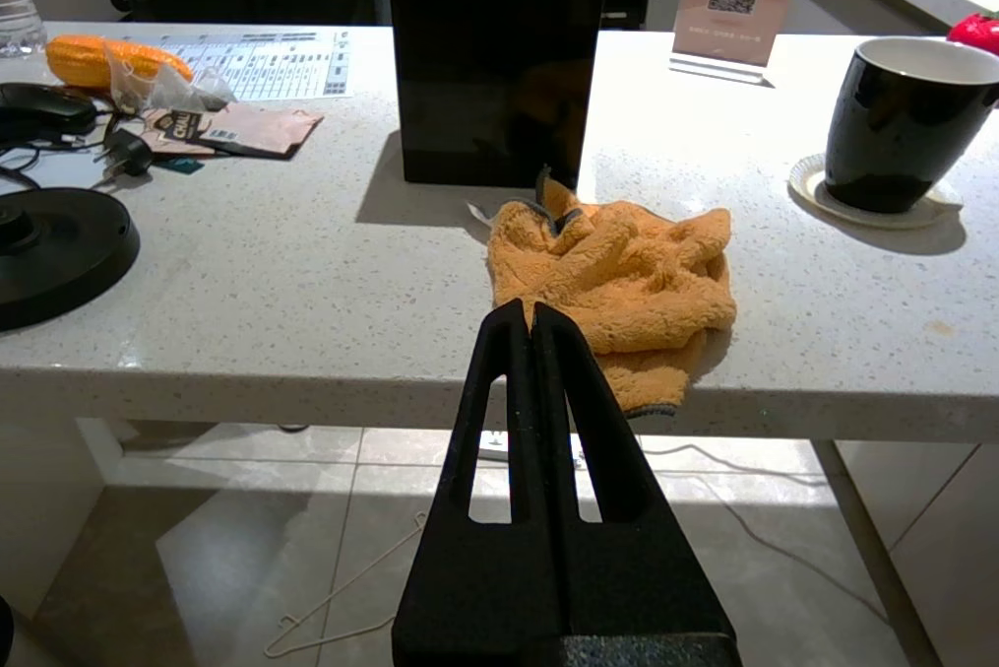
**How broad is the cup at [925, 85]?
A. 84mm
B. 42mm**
A

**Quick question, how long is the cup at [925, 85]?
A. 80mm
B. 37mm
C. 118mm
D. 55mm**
C

